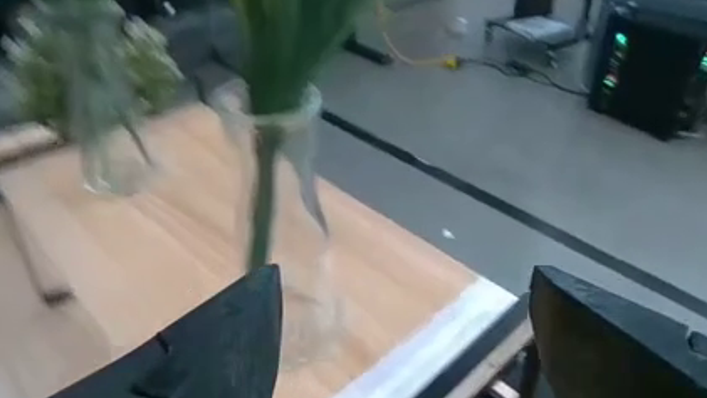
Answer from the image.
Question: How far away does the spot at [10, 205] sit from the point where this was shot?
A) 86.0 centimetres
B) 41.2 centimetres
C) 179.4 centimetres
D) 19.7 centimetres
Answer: B

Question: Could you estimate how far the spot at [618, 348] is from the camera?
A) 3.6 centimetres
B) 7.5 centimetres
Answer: B

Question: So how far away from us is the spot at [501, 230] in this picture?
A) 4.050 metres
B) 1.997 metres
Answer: B

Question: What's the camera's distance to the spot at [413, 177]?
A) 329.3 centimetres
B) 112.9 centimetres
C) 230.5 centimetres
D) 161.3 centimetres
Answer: C

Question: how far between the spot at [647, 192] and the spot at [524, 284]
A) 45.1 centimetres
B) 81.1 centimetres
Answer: B

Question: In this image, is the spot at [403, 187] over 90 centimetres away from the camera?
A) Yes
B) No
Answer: A

